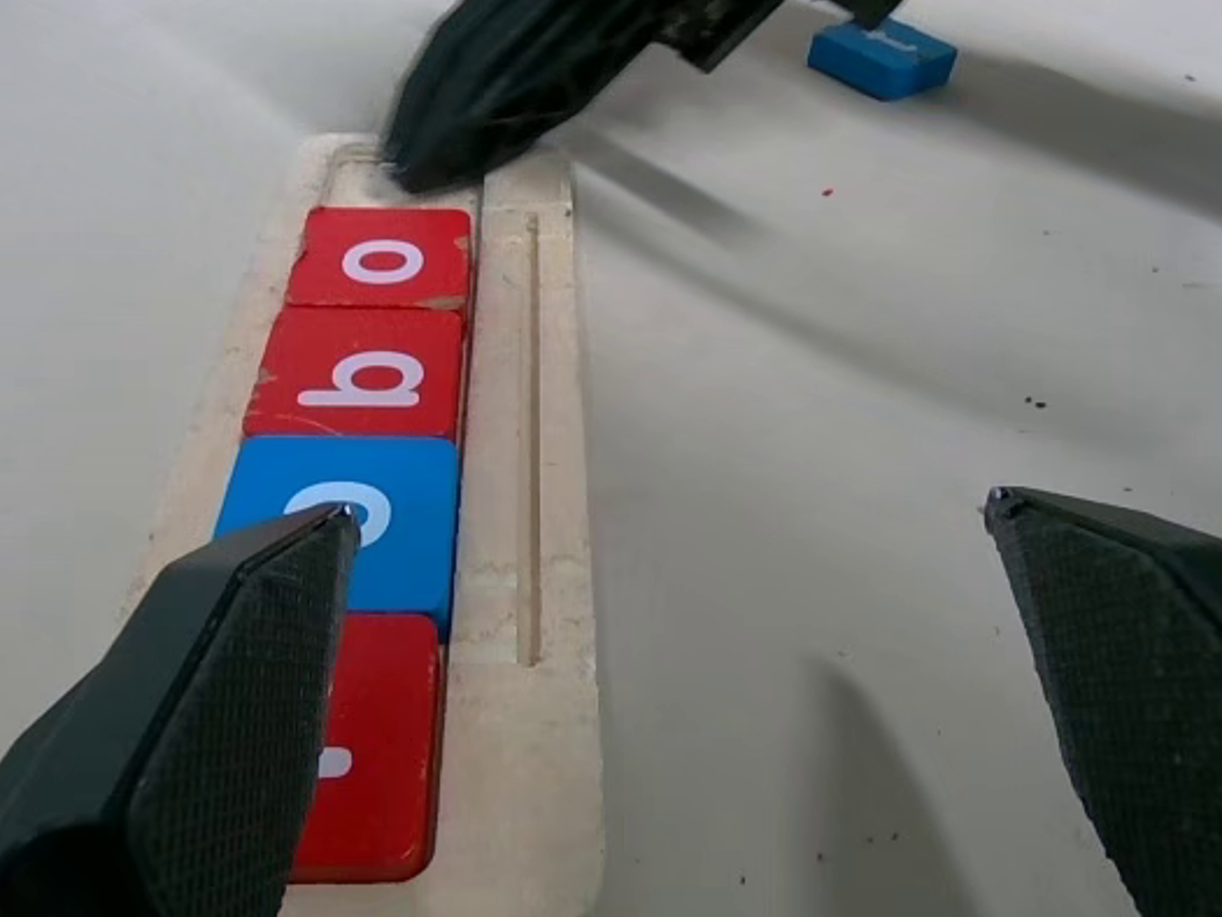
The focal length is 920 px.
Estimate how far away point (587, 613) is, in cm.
13.1
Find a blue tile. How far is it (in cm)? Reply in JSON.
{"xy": [881, 57], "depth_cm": 24.8}
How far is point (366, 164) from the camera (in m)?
0.210
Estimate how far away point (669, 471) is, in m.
0.151
